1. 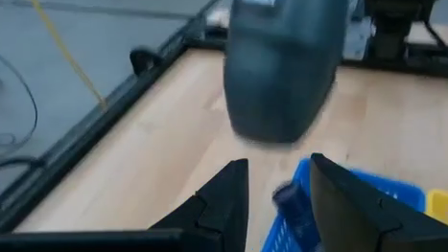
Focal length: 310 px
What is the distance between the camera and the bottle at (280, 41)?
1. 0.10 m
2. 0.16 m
1.
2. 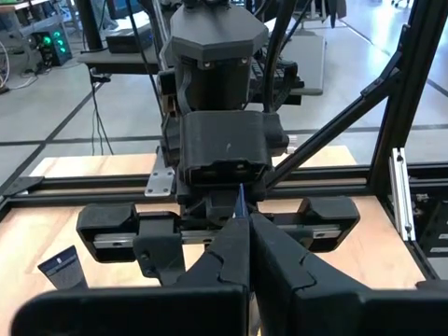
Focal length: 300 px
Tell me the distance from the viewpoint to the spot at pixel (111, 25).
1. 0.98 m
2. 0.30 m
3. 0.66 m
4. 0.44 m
1.
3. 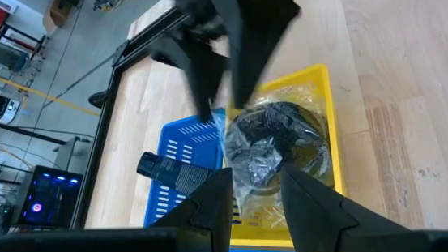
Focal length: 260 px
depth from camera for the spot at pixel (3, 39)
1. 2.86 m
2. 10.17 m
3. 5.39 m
3.
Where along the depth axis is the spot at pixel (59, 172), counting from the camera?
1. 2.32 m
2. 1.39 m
1.
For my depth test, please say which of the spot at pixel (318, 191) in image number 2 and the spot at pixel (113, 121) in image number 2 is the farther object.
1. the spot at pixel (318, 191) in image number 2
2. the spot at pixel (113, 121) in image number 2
2.
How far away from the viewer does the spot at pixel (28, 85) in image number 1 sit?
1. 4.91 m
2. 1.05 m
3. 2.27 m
3.
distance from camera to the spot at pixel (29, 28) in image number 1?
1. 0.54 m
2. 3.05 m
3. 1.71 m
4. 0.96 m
2.
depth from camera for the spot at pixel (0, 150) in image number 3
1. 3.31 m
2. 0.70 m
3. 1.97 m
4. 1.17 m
1.
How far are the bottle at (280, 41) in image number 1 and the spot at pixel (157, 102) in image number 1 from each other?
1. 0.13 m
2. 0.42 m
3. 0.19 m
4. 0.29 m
2.
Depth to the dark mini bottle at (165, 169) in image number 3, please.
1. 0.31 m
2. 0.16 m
1.
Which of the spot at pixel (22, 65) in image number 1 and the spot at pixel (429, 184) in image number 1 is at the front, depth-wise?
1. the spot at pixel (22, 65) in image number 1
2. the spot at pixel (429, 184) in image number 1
2.
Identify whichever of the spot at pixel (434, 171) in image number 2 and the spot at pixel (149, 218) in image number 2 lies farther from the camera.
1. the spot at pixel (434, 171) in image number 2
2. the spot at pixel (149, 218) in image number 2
1.
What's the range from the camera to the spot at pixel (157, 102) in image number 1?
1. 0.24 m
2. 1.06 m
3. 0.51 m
3.
